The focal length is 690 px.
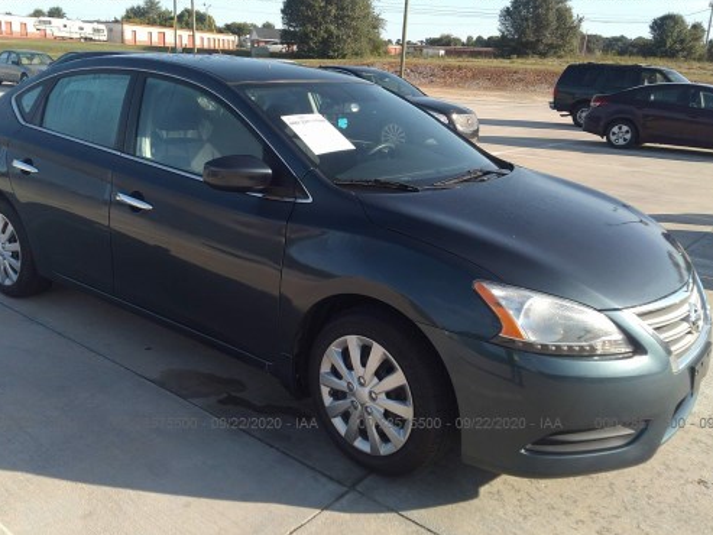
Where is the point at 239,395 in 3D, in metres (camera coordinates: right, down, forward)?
(-0.60, 0.66, 3.56)

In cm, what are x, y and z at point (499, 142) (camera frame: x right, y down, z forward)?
(320, -281, 1549)

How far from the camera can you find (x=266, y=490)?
9.29 ft

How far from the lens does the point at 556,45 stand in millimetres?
60699

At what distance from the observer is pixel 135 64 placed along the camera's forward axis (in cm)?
385

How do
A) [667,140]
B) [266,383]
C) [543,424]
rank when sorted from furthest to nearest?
[667,140], [266,383], [543,424]

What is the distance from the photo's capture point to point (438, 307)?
257 centimetres

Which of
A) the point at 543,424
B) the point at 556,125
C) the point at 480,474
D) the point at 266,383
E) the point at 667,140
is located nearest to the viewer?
the point at 543,424

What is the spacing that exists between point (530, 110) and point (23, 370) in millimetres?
26016

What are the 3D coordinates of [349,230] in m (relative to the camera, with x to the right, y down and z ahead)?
(-0.03, -0.15, 2.85)

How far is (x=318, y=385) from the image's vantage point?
3.03 meters

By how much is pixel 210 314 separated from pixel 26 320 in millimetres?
1674

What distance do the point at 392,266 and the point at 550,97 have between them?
126ft

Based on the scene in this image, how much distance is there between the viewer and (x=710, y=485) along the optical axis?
303cm

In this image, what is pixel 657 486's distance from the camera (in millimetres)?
2999

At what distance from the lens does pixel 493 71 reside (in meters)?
45.1

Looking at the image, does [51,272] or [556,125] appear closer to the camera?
[51,272]

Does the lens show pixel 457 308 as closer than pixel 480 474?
Yes

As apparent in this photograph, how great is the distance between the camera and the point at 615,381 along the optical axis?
249 centimetres

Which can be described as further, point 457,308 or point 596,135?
point 596,135

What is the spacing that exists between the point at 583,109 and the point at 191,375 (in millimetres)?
17525

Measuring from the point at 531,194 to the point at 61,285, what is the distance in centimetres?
301

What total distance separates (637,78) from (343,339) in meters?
17.5
